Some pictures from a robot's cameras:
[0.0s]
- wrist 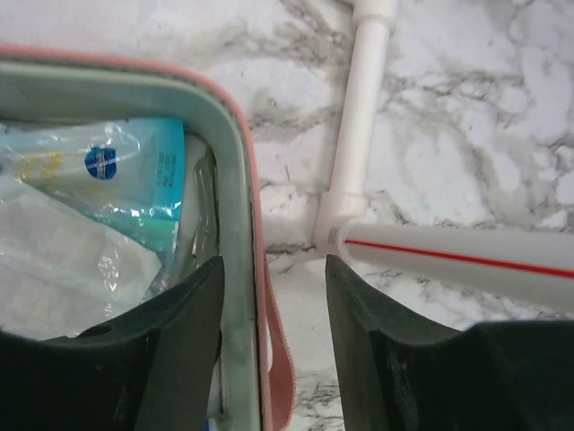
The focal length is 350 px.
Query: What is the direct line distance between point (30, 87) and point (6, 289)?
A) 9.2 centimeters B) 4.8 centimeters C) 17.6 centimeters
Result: A) 9.2 centimeters
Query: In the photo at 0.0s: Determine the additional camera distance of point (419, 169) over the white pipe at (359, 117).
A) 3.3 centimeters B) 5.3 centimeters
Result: B) 5.3 centimeters
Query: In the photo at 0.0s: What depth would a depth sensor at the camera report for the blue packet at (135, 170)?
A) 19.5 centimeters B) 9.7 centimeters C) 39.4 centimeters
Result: A) 19.5 centimeters
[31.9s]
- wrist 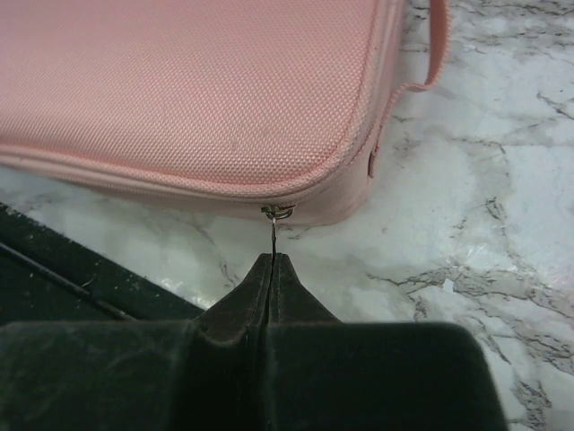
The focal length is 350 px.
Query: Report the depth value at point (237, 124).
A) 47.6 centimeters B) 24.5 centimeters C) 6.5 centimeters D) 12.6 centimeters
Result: D) 12.6 centimeters
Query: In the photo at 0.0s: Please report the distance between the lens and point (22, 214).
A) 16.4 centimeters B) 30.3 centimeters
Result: A) 16.4 centimeters
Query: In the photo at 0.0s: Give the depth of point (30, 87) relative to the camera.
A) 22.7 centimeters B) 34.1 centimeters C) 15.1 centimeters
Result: C) 15.1 centimeters
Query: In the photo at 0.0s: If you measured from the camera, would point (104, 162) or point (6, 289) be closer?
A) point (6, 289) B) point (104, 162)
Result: A) point (6, 289)
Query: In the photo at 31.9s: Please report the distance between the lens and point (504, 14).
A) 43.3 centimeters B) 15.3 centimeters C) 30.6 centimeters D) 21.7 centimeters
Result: D) 21.7 centimeters
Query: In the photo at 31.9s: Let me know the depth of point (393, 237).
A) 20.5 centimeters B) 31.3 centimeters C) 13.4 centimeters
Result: A) 20.5 centimeters
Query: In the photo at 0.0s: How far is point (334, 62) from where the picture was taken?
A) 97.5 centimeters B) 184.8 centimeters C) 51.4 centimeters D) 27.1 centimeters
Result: D) 27.1 centimeters
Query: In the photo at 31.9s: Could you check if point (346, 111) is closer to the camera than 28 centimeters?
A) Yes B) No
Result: A) Yes
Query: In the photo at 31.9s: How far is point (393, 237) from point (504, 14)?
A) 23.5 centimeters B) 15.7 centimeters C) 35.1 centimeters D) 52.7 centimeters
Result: B) 15.7 centimeters
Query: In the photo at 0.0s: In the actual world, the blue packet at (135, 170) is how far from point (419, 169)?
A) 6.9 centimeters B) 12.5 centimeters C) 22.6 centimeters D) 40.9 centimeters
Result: C) 22.6 centimeters
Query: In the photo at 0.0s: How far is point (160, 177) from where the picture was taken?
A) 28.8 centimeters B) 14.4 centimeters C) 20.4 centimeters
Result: C) 20.4 centimeters
